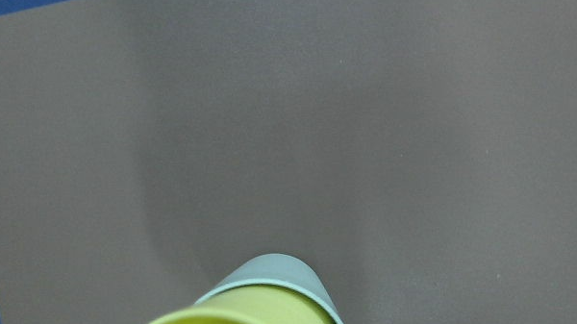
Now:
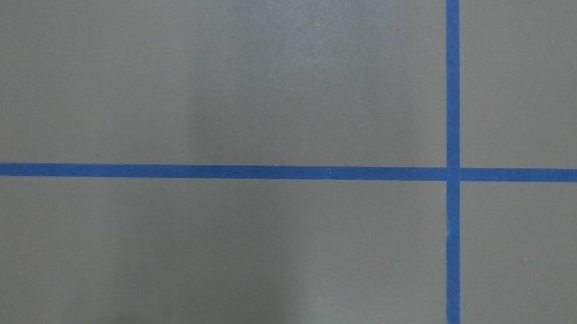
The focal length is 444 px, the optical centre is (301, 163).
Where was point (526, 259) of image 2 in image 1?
out of view
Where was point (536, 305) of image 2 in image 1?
out of view
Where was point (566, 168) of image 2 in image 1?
out of view
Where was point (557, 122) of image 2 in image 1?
out of view
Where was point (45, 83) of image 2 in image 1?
out of view
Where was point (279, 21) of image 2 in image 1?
out of view
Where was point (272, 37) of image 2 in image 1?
out of view
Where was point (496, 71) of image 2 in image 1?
out of view
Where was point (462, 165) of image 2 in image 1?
out of view
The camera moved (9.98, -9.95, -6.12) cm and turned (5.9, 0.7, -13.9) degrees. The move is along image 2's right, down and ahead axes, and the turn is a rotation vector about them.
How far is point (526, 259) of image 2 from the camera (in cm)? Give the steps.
Same point in image 1: out of view, so can't triangulate
Depth ≈ 32.8 cm
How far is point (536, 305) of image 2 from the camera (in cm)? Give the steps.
Same point in image 1: out of view, so can't triangulate
Depth ≈ 32.6 cm
